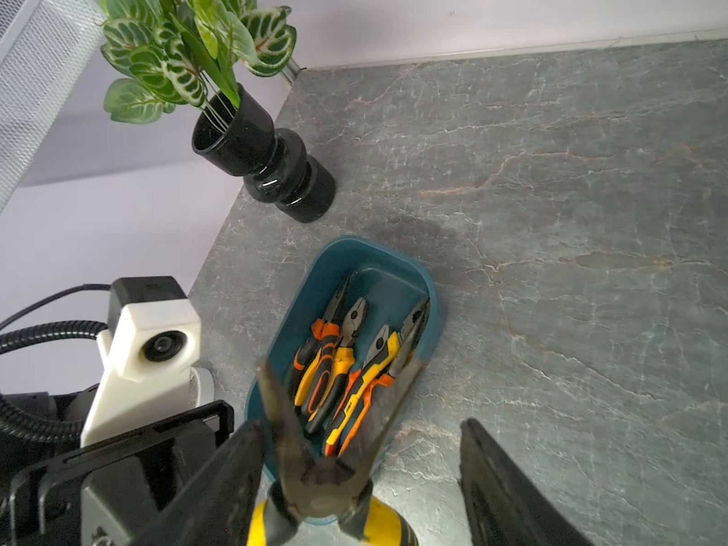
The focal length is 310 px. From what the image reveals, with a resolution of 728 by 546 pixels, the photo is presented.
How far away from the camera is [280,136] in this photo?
15.71 inches

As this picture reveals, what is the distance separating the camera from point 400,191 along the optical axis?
1.339 feet

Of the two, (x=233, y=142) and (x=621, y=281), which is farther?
(x=233, y=142)

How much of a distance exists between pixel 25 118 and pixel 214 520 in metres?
0.47

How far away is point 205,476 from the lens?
6.9 cm

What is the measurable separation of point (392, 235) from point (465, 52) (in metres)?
0.26

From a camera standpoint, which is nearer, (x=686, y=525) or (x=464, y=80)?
(x=686, y=525)

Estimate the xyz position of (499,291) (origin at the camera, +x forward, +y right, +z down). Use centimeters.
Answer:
(31.1, 13.6, 1.7)

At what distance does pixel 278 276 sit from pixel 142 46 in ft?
0.98

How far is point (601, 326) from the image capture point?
0.26 meters

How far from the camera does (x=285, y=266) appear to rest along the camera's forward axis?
48.2cm

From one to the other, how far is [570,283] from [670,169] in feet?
0.40

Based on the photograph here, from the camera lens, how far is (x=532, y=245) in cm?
30.7

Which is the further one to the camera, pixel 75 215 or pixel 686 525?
pixel 75 215

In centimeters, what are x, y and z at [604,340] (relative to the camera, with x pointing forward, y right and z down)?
(25.9, 19.9, 5.2)

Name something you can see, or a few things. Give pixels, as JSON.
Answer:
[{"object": "storage box", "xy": [372, 255]}]

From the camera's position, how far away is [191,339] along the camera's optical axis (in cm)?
15.5

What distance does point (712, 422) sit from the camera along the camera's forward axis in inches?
8.58
